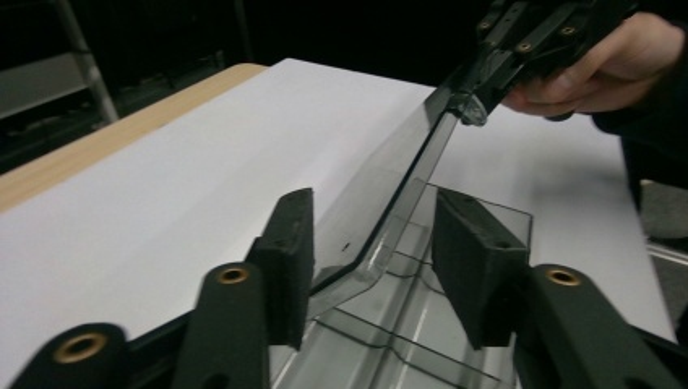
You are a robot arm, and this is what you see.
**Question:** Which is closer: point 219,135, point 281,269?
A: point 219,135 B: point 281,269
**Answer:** B: point 281,269

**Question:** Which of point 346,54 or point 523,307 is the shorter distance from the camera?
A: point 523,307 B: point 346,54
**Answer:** A: point 523,307

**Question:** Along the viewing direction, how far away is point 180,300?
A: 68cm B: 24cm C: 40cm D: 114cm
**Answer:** B: 24cm

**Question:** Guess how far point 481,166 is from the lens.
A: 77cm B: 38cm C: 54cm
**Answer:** B: 38cm

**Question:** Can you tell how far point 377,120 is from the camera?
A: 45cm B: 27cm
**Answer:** A: 45cm

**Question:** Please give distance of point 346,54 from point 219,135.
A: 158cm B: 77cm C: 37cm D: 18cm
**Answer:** B: 77cm

